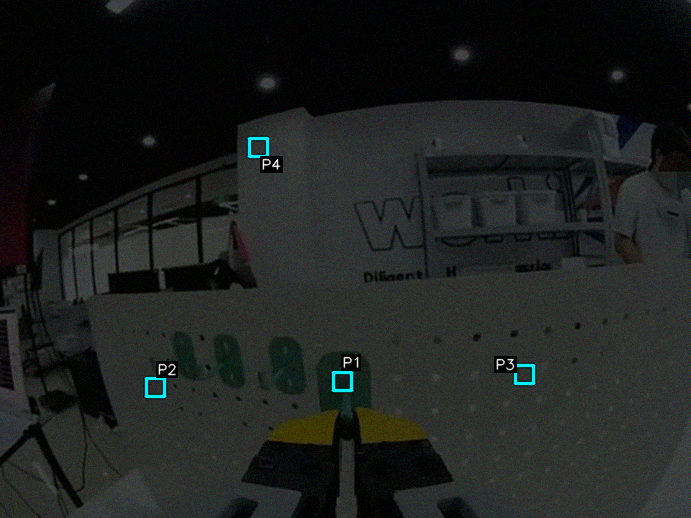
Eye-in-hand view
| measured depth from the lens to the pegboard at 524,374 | 0.16m |
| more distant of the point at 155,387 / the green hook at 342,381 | the point at 155,387 |
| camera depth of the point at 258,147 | 2.60m |
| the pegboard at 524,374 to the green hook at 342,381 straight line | 0.13m |
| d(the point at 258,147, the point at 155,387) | 2.72m |
